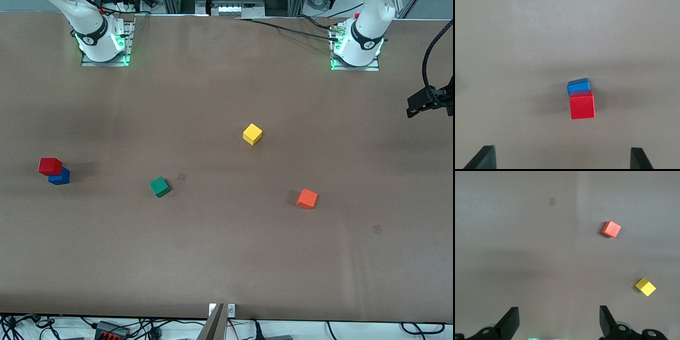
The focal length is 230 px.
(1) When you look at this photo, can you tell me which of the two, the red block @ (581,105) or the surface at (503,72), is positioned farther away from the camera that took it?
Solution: the surface at (503,72)
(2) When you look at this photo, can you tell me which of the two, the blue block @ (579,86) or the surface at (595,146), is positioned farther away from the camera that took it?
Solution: the surface at (595,146)
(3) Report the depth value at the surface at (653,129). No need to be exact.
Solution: 0.58 m
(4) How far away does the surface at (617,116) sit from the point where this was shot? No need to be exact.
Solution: 0.58 m
